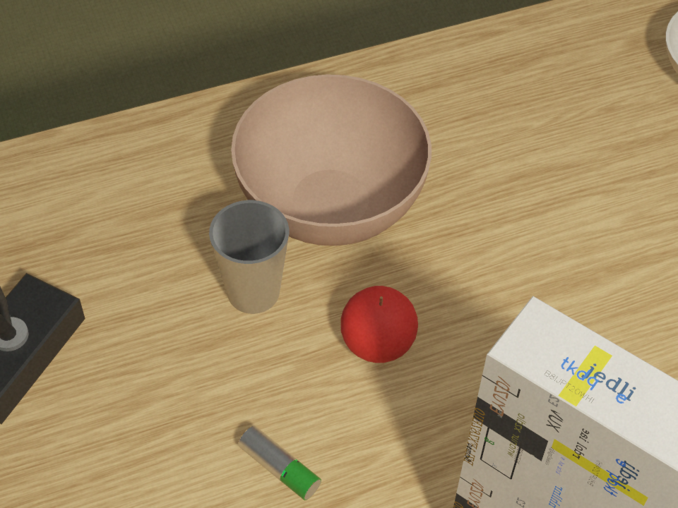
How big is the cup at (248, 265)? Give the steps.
Physical span ≈ 9.9 cm
Endpoints: (248, 200), (248, 312)
Span in pixels = 312 − 200 = 112 px
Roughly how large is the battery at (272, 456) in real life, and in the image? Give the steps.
Physical span ≈ 7.3 cm
Endpoints: (243, 433), (315, 491)
Span in pixels = √((315 − 243)² + (491 − 433)²) = 92 px
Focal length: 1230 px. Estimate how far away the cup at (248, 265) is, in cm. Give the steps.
Depth = focal length × physical span ÷ span in pixels = 1230 × 9.9 ÷ 112 = 108.7 cm
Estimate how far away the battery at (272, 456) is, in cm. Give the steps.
Depth = focal length × physical span ÷ span in pixels = 1230 × 7.3 ÷ 92 = 97.6 cm
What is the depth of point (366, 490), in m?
0.963
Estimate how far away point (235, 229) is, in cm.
103.5
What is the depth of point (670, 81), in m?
1.228
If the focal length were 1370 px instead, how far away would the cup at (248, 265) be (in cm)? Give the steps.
Depth = focal length × physical span ÷ span in pixels = 1370 × 9.9 ÷ 112 = 121.1 cm
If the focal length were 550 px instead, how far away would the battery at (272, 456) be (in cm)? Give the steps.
Depth = focal length × physical span ÷ span in pixels = 550 × 7.3 ÷ 92 = 43.6 cm
